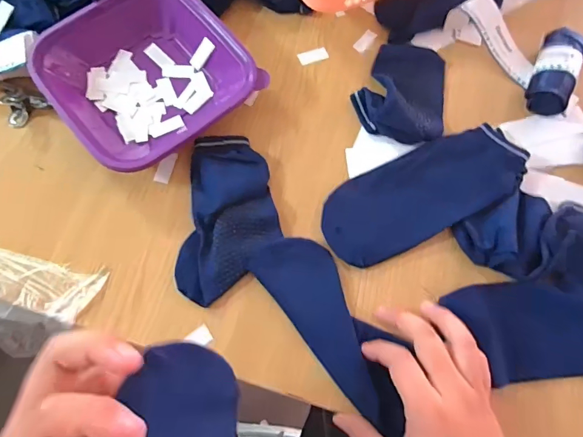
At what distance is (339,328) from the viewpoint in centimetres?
39.0

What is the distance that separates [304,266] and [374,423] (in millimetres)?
139

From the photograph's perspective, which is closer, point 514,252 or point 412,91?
point 514,252

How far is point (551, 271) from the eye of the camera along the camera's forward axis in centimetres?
41.4

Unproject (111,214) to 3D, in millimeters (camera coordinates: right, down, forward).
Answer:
(-178, -5, 426)

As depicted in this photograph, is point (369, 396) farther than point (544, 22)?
No

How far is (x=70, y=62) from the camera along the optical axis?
0.44m

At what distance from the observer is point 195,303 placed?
0.40 metres

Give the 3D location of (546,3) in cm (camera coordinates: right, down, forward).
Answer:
(32.5, -27.6, 53.9)

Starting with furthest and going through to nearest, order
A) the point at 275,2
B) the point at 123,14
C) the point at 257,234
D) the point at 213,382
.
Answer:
the point at 275,2 > the point at 123,14 > the point at 257,234 > the point at 213,382

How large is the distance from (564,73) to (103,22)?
1.640 ft

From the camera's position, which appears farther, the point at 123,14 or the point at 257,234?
the point at 123,14

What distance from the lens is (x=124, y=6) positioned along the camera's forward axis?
1.476 feet

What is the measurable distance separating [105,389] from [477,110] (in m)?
0.45

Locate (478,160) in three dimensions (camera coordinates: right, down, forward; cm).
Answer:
(18.6, -5.9, 43.1)

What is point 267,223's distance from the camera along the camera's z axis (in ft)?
1.37

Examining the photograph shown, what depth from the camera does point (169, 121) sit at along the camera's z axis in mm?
451

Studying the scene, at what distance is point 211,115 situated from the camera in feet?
1.47

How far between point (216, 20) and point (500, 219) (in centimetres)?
35.5

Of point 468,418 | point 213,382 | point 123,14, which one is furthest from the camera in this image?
point 123,14

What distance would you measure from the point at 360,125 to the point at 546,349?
27.5cm

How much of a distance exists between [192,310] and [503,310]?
28.4 cm

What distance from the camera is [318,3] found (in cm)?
44.0
